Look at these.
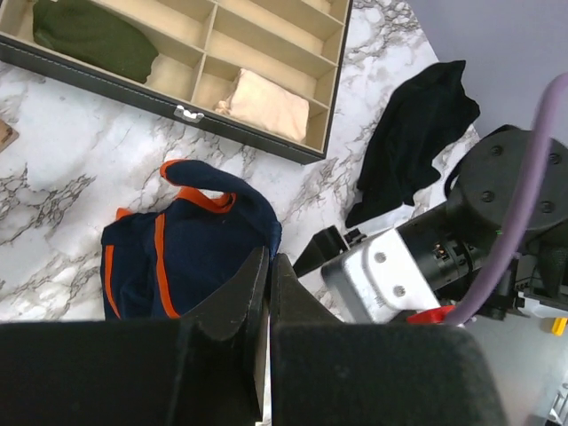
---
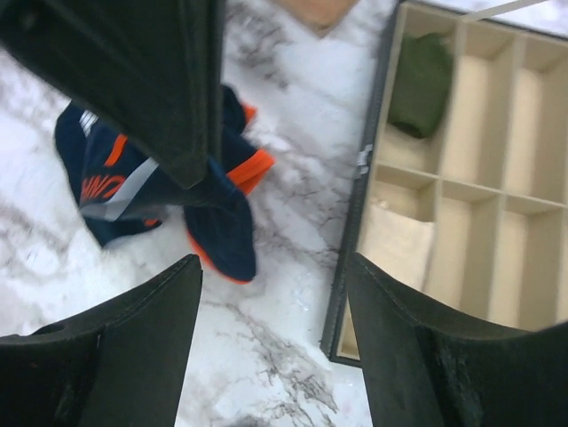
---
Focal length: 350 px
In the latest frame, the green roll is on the right.
